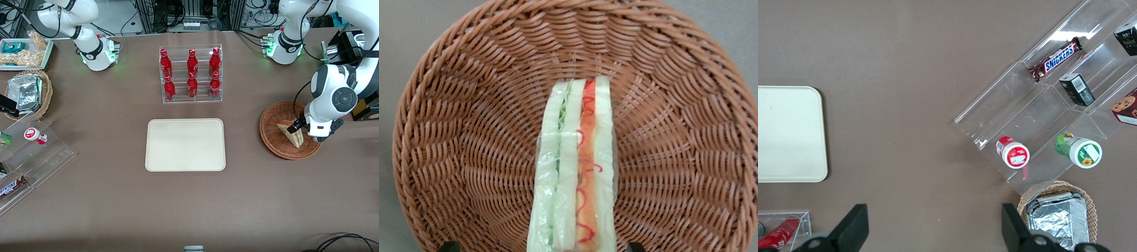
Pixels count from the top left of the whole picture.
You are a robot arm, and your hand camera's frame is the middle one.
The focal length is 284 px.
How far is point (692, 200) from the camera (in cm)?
25.0
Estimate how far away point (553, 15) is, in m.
0.198
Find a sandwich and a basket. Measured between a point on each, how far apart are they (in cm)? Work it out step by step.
Sandwich: pixel (576, 189), depth: about 16.7 cm
Basket: pixel (470, 159), depth: about 27.2 cm
Gap across the image: about 10.0 cm
Depth gap = 27.2 - 16.7 = 10.5 cm
Total distance = sqrt(gap across the image^2 + depth gap^2) = sqrt(10.0^2 + 10.5^2) = 14.5 cm
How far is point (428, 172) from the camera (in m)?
0.255
